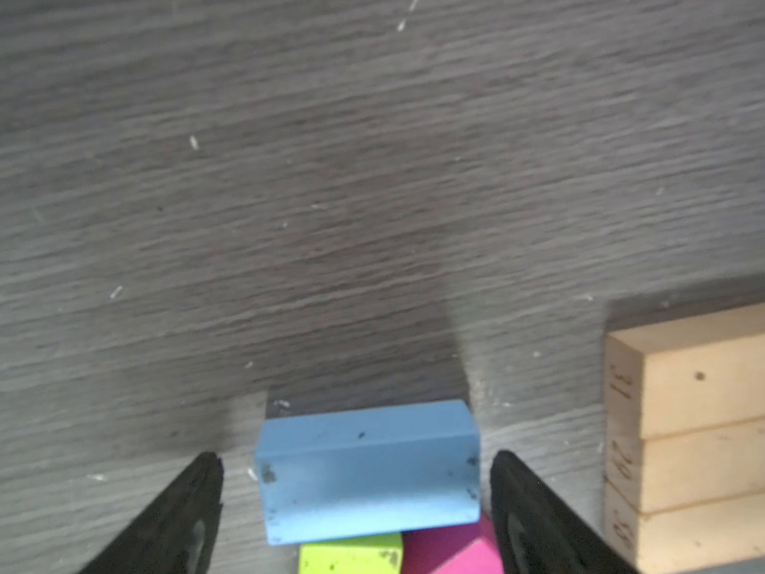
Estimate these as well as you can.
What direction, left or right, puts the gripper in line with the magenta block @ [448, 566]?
right
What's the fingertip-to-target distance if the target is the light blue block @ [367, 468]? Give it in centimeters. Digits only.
0.7
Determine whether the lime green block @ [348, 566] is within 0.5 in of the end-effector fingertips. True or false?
False
